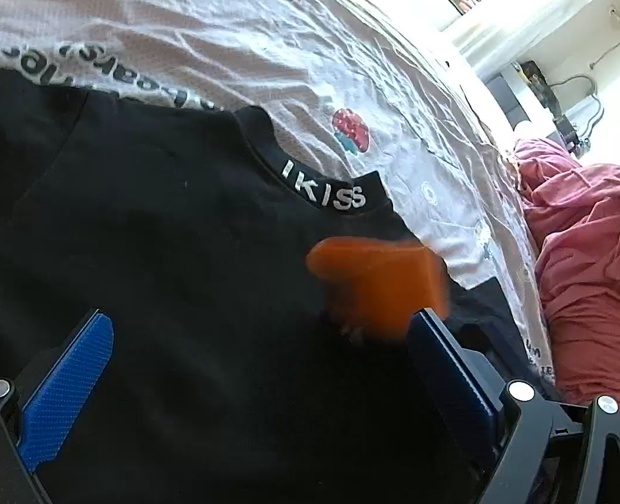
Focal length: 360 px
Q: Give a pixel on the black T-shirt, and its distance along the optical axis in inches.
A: (152, 252), 6.7 inches
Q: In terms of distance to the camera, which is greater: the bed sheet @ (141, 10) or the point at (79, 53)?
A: bed sheet @ (141, 10)
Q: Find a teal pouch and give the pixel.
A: can't see any teal pouch
